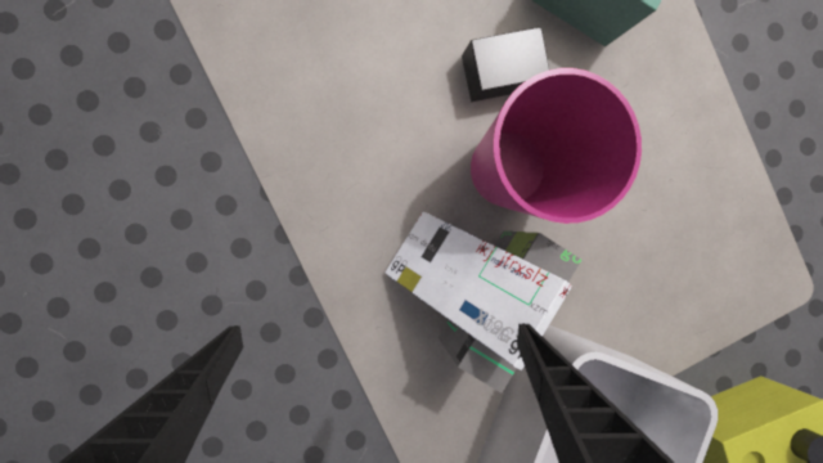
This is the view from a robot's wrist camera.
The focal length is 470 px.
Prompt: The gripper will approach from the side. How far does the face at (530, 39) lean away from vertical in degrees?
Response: 90

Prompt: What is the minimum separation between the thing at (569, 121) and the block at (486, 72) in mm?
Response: 22

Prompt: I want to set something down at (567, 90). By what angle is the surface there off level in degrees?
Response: 83

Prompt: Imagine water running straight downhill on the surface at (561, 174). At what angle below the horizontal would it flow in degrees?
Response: 83

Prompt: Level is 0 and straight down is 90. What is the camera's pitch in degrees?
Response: 84

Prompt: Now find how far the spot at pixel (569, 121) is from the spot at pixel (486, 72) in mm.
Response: 68

